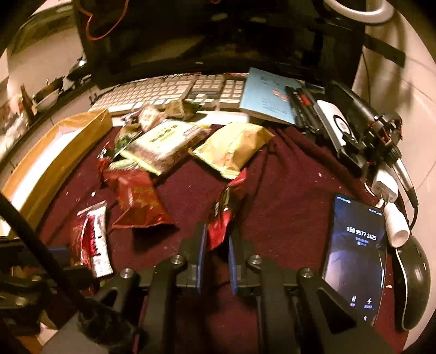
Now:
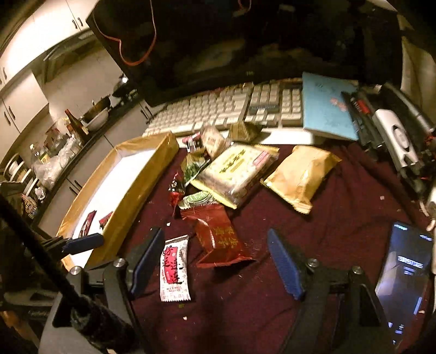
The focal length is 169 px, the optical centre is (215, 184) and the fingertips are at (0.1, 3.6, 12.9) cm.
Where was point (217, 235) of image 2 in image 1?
[135, 193]
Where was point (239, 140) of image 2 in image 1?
[173, 116]
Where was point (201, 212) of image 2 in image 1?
[123, 174]
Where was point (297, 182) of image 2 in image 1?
[225, 149]
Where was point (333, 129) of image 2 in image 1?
[270, 112]
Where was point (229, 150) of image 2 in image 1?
[162, 124]
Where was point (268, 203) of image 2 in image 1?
[195, 172]
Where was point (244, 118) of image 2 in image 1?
[184, 99]
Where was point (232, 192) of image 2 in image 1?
[158, 158]
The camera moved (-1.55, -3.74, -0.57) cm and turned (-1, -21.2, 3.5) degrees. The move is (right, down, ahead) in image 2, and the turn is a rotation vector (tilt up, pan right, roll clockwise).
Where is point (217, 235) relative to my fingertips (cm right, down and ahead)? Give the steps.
Same point in image 1: (135, 193)
Lens distortion: small
With the camera's turn undone = (135, 193) rotated by (1, 21.2, -3.5) degrees = (203, 192)
Shift in y = 192 - 235 = -43 px
Pixels from centre = 192 - 184 = 8 px
Depth = (focal length * move down - pixels from centre * move ahead) / shift = (169 * (-3.74) - 8 * (-0.57)) / (-43) = (-632.06 - (-4.56)) / (-43) = -627.5 / (-43) = 14.6 cm
Right of the camera: about 0.2 cm
Down from the camera: about 4.6 cm
From the fingertips = (right, down, depth) - fingertips = (0.2, 4.6, 14.6) - (0.1, 3.6, 12.9) = (0.1, 1.0, 1.7) cm
Between the fingers? maybe
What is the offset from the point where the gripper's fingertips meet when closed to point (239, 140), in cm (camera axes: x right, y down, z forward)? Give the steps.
Same point in image 1: (173, 116)
Lens distortion: too large to triangulate
Estimated depth: about 23.6 cm
Right of the camera: about 3.3 cm
Down from the camera: about -6.4 cm
From the fingertips = (right, down, depth) - fingertips = (3.3, -6.4, 23.6) - (0.1, 3.6, 12.9) = (3.2, -10.0, 10.7) cm
Between the fingers? no
